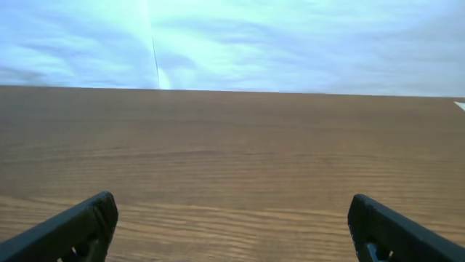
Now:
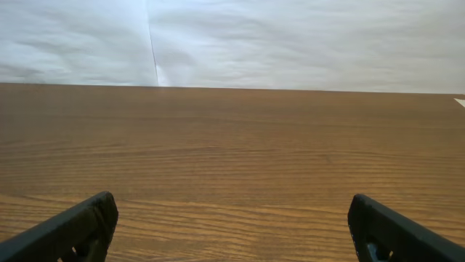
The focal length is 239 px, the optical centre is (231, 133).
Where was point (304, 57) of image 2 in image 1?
[305, 61]
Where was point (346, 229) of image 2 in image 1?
[347, 232]
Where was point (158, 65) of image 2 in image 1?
[159, 68]
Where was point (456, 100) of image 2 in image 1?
[456, 103]
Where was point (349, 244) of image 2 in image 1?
[349, 247]
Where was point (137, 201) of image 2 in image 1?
[139, 204]
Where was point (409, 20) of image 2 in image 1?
[408, 24]
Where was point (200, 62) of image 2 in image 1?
[201, 65]
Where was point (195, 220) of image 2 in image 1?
[197, 224]
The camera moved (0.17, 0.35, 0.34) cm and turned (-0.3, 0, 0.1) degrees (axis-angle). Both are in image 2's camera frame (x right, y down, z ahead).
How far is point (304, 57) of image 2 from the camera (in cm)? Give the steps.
Match in image 1: (305, 61)
Lens distortion: small
Without the rotation = (305, 61) rotated by (0.3, 0, -0.1) degrees = (305, 60)
Shift in y = 60 - 57 = 3 px, too small to triangulate
Depth by eye ≈ 58.6 cm
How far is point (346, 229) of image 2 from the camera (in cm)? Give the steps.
Match in image 1: (347, 232)
Lens distortion: small
Without the rotation = (347, 232) rotated by (0.3, 0, -0.1) degrees = (347, 230)
Shift in x = 347 - 346 = 1 px, too small to triangulate
Depth by eye ≈ 27.8 cm
